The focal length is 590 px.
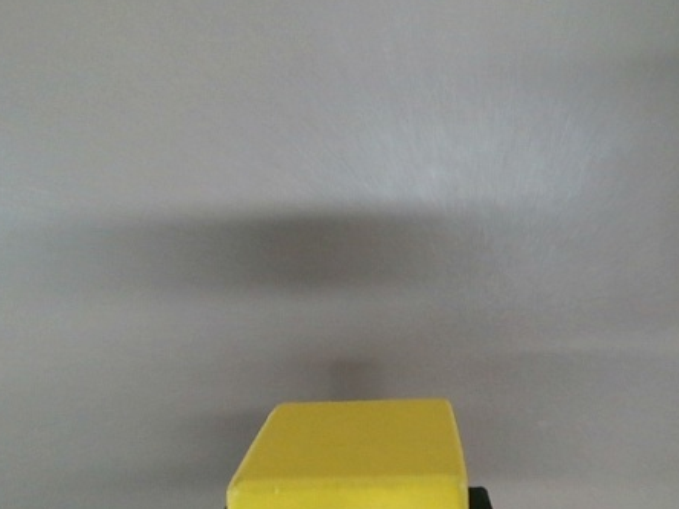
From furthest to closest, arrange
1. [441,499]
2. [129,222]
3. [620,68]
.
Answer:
[129,222] → [620,68] → [441,499]

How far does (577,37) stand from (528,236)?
2.95 inches

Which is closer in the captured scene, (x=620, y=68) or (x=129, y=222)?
(x=620, y=68)

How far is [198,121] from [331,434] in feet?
0.445

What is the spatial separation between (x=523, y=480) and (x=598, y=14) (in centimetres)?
18.2

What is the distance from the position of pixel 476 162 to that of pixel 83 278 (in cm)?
15.9

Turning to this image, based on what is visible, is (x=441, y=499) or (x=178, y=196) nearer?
(x=441, y=499)

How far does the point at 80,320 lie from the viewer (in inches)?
9.55

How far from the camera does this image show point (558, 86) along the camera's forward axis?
0.714ft

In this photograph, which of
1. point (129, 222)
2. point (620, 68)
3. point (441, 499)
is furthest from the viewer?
point (129, 222)

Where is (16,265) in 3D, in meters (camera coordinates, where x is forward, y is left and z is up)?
(0.244, 0.126, -0.005)

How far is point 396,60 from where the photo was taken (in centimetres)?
22.4

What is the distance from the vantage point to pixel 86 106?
0.237 meters

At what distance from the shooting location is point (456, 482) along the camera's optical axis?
4.82 inches

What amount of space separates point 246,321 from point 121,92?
9.8 centimetres

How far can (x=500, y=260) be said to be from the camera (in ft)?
0.734

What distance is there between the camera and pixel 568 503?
22.6 cm

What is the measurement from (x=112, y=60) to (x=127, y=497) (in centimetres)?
17.3

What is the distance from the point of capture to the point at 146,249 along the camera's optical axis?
0.238m

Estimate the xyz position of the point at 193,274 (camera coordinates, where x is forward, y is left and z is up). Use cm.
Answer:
(23.7, 5.6, -0.8)

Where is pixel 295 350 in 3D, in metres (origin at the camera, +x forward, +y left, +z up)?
(0.235, 0.017, -0.038)

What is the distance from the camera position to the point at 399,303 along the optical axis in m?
0.229

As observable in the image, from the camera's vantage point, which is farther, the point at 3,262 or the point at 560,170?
the point at 3,262
